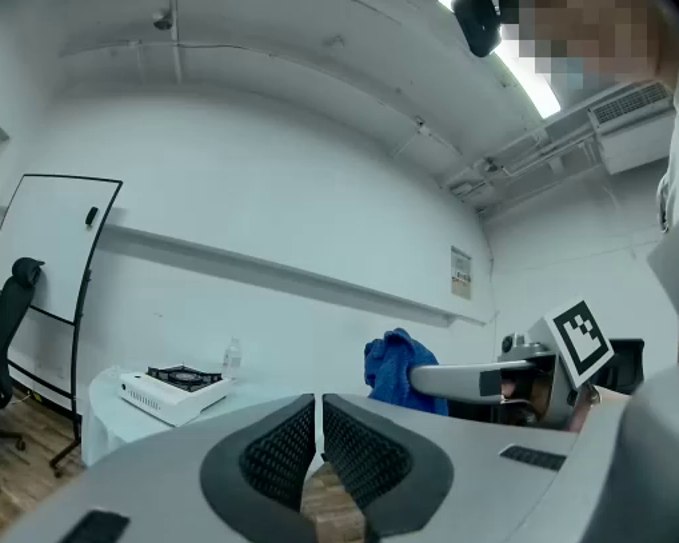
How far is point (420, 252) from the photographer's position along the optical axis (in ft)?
6.25

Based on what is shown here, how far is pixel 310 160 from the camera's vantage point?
1575 millimetres

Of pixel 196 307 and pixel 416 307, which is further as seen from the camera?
pixel 416 307

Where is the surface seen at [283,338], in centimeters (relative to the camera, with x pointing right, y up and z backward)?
(-38.7, -46.4, -131.0)

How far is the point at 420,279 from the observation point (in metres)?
1.82

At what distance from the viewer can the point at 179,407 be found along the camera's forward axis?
1.148 ft

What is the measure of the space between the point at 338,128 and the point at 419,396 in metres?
2.26

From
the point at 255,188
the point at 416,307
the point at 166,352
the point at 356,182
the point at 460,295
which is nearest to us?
the point at 166,352

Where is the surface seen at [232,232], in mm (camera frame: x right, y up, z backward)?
(-673, 262, -1178)

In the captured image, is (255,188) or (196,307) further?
(255,188)

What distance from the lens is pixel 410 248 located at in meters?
1.85

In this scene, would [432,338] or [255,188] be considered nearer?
[255,188]

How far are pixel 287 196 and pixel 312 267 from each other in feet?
1.82

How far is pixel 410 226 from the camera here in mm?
1918

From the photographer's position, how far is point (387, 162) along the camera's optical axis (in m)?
2.00

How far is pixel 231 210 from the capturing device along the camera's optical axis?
1.21 metres

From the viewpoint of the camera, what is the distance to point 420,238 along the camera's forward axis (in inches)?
76.84

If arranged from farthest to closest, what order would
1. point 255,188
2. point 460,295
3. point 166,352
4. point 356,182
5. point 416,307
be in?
point 460,295, point 416,307, point 356,182, point 255,188, point 166,352

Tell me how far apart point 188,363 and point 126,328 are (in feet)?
1.78

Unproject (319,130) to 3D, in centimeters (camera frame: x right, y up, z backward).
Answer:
(-15.4, 132.6, -170.9)

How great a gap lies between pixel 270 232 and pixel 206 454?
1.36 m

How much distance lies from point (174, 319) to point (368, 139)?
2380 millimetres

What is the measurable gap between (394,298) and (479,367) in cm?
162.0
